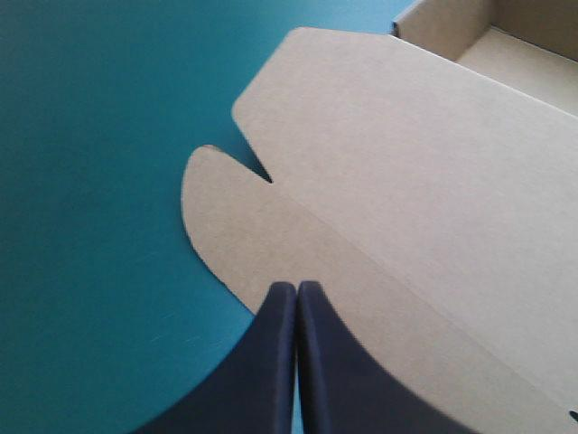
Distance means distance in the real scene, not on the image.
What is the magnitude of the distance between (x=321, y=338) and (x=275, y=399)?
0.022 metres

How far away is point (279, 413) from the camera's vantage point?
64 mm

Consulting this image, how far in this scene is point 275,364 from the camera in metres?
0.079

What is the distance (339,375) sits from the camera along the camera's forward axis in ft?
0.248

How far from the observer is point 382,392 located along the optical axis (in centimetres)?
7.0

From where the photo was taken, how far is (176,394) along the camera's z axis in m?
0.326

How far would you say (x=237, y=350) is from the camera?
8.5 centimetres

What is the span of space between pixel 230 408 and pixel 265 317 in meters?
0.032

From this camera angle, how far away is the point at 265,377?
7.5cm

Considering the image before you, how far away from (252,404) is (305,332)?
28mm

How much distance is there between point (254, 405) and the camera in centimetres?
6.6

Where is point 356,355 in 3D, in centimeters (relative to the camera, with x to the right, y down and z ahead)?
(1.3, 2.9, 8.3)

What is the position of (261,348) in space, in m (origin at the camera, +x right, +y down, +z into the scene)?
(-0.005, 0.029, 0.085)
